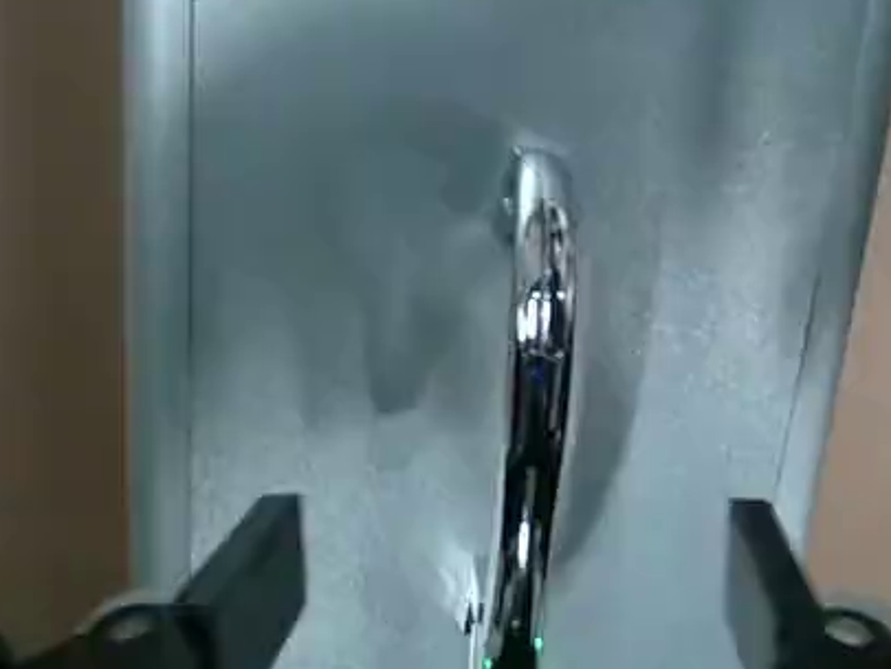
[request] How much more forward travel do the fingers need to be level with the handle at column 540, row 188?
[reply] about 0.7 cm
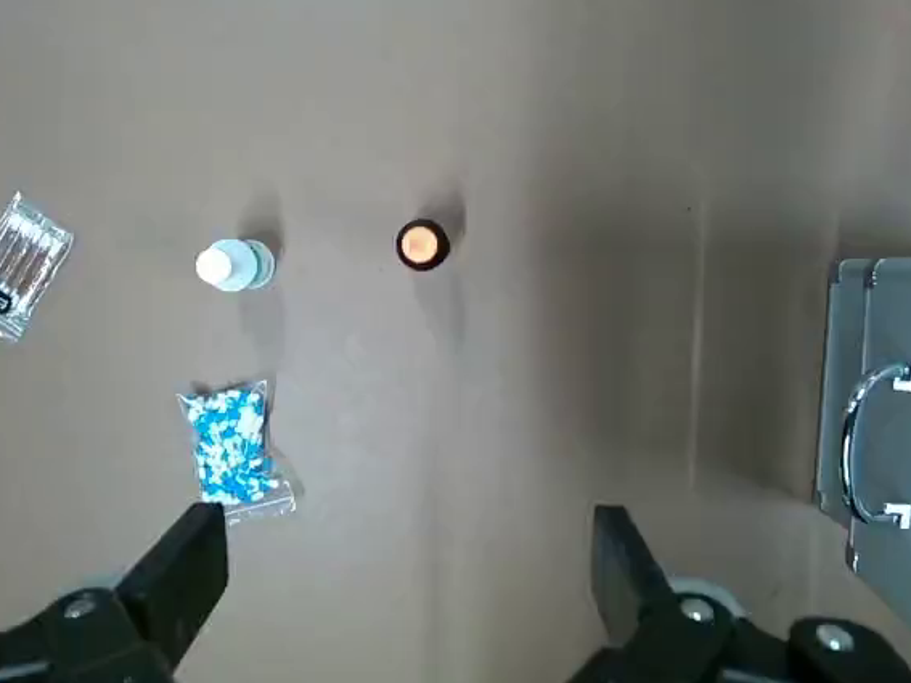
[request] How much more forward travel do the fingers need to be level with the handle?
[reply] about 27.3 cm
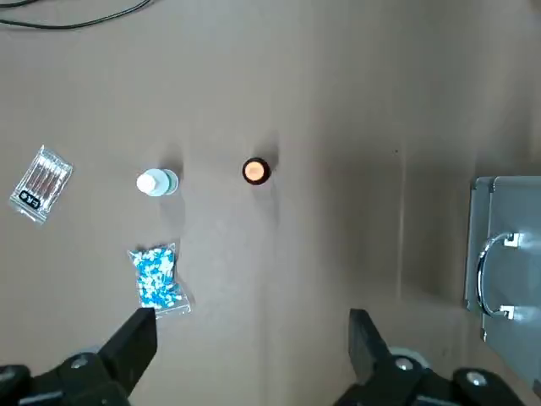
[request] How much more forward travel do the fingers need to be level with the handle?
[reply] about 27.2 cm
